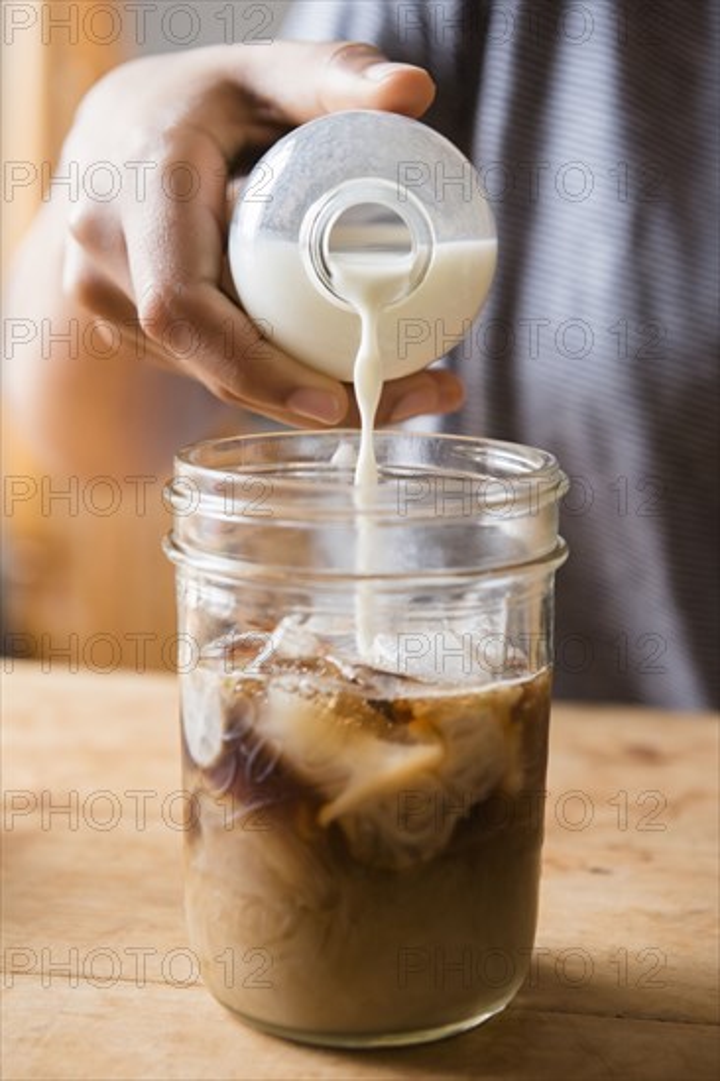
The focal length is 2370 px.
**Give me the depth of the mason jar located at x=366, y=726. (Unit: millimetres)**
~489 millimetres

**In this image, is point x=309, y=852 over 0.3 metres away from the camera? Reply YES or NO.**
YES

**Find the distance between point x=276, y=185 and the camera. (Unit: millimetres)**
~536 millimetres

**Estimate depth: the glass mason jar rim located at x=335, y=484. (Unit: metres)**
~0.530 metres

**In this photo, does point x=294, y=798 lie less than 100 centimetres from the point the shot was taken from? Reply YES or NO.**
YES

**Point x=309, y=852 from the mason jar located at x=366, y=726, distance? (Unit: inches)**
~1.2 inches

